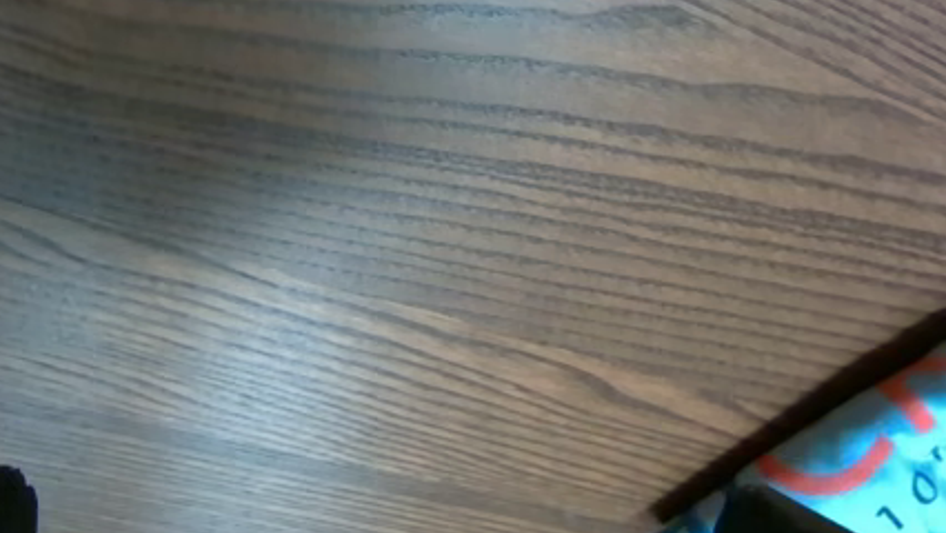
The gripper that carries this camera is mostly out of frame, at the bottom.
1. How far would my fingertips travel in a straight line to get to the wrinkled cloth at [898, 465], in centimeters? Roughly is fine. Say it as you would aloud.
Twenty-six centimetres
